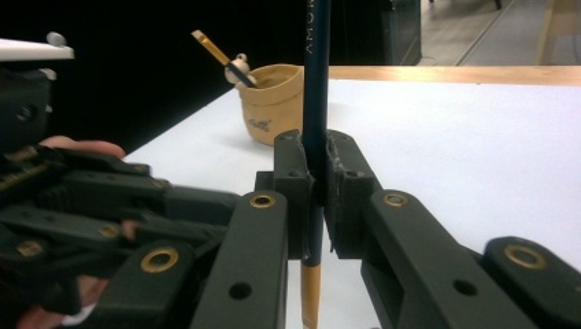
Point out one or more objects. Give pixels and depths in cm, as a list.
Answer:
- pencil (315, 103): 9.5 cm
- small beaded stick (224, 59): 30.2 cm

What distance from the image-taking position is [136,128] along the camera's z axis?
39.75 inches

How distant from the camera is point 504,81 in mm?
383

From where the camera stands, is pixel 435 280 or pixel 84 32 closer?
pixel 435 280

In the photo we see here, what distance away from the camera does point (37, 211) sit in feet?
0.377

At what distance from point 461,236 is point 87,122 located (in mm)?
1033

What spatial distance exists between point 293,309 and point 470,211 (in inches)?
5.67

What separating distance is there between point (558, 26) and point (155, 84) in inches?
60.00

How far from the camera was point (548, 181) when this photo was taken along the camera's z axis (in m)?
0.219

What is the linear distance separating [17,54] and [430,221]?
159 mm

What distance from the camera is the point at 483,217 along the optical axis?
20.9cm

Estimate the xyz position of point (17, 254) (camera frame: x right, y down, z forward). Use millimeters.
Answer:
(-93, 31, 101)

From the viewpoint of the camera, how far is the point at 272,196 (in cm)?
7.6

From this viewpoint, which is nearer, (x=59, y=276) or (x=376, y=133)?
(x=59, y=276)

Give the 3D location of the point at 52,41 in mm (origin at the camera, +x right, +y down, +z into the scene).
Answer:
(-106, -54, 131)

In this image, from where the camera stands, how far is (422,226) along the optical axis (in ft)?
0.213

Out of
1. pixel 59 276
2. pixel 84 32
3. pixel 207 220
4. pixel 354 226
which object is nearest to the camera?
pixel 354 226

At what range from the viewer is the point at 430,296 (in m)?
0.048
